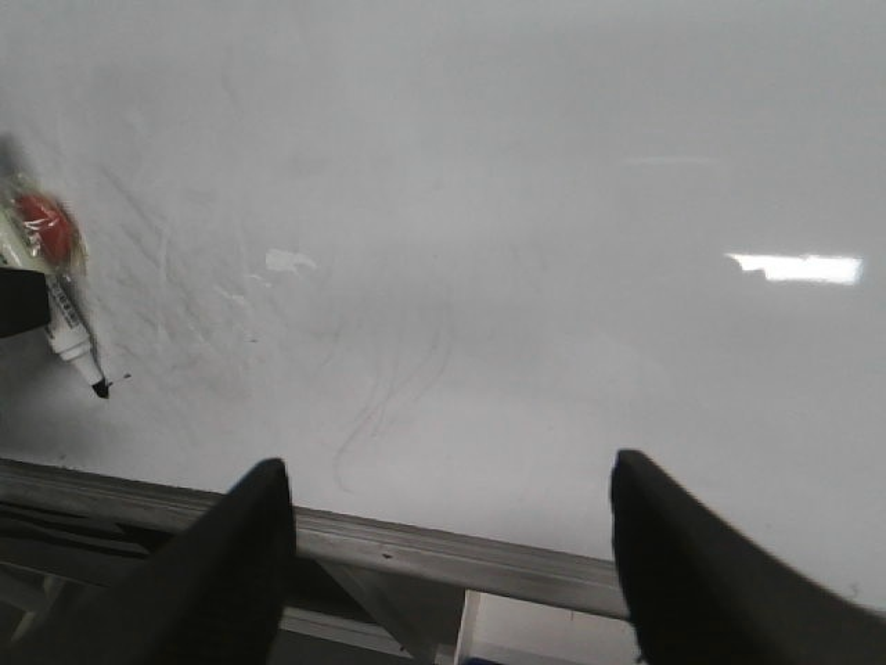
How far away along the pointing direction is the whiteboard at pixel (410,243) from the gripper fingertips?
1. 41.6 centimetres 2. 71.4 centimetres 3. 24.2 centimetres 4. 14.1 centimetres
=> 4
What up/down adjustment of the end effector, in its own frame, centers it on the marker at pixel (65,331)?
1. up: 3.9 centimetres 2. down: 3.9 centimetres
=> 2
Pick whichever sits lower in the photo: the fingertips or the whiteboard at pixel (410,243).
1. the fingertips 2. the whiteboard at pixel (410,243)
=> 1
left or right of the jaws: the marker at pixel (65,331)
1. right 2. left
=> 2
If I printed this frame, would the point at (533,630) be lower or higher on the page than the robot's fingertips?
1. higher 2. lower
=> 2
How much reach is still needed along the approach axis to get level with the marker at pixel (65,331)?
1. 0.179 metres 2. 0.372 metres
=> 1
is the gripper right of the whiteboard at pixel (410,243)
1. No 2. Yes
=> 2
